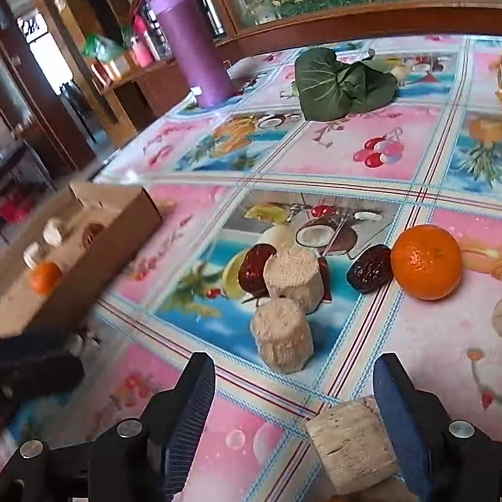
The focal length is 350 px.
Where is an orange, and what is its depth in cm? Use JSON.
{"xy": [425, 252], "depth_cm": 14.8}
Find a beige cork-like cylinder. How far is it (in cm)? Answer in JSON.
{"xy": [291, 272], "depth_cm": 17.5}
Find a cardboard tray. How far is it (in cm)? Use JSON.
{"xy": [3, 306], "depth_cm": 30.8}
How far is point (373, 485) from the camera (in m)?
0.116
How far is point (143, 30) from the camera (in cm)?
146.1
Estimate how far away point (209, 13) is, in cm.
128.1
